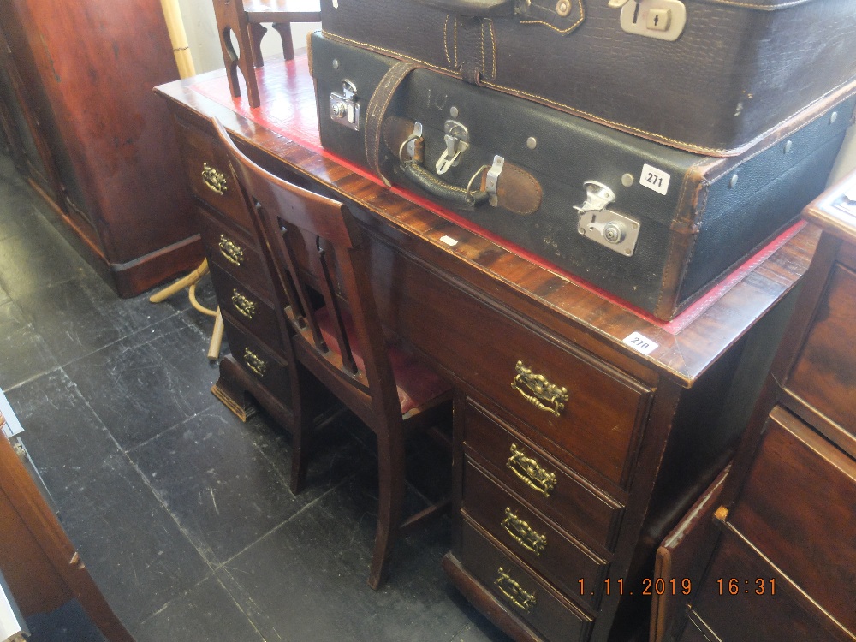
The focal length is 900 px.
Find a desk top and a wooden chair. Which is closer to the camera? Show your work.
Desk top: at (484, 252), depth ≈ 139.2 cm
Wooden chair: at (342, 334), depth ≈ 162.8 cm
Depths: 139.2 < 162.8
Closer to the camera: desk top
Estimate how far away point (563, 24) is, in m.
1.20
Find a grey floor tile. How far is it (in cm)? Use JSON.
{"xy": [130, 541], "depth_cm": 207.5}
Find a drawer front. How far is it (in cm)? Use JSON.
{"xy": [538, 380], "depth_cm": 138.7}
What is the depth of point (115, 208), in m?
2.74
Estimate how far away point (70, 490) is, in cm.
219.4
